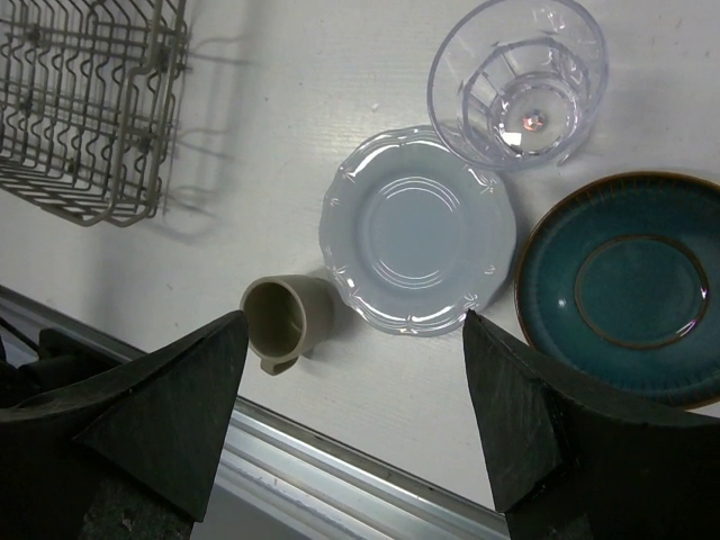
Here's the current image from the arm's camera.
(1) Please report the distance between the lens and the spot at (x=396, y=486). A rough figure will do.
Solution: 0.36 metres.
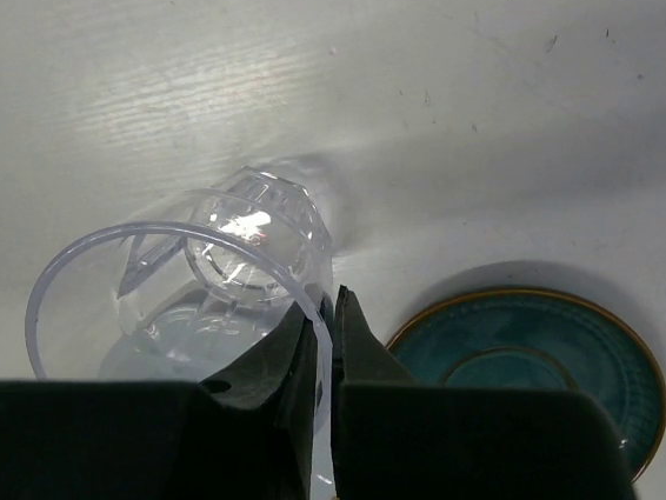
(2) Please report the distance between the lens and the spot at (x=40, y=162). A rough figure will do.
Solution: 0.22 metres.
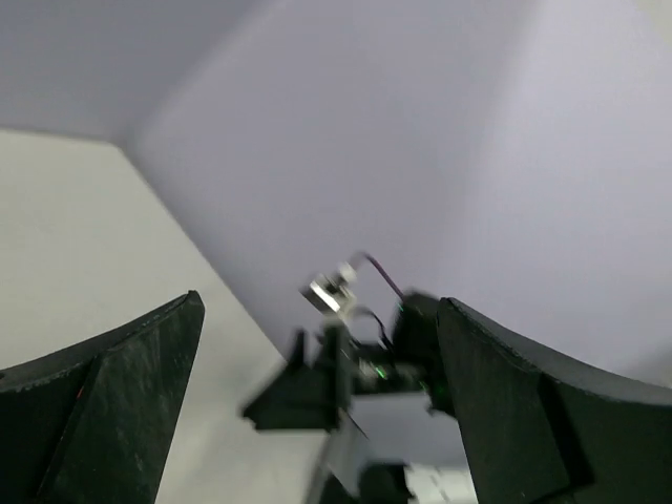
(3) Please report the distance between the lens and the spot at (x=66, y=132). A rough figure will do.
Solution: 0.65 metres.
